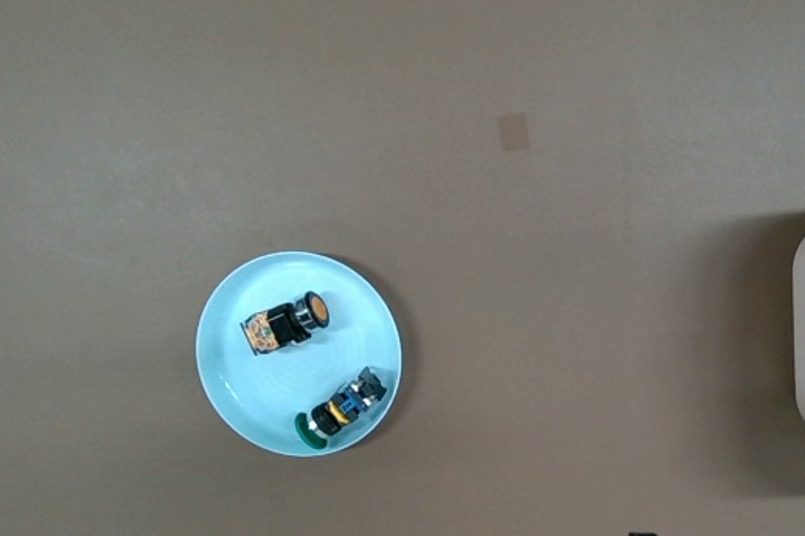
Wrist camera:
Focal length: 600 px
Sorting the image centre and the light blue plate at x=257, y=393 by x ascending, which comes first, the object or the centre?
The object
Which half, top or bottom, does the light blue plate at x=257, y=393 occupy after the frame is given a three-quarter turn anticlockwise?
Top
